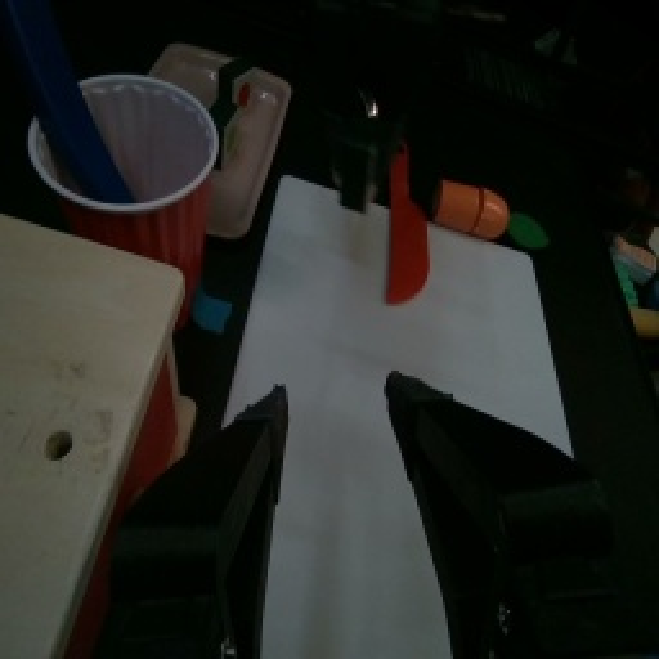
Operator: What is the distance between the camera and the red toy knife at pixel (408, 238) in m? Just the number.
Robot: 0.389
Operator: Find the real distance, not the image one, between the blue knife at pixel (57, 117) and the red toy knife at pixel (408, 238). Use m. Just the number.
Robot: 0.286
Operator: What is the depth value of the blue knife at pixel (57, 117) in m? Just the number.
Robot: 0.201
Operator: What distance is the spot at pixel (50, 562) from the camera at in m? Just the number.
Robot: 0.117
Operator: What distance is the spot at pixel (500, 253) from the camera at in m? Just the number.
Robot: 0.413
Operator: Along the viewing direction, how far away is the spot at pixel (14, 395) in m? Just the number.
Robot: 0.139
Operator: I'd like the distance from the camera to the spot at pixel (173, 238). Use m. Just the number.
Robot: 0.216
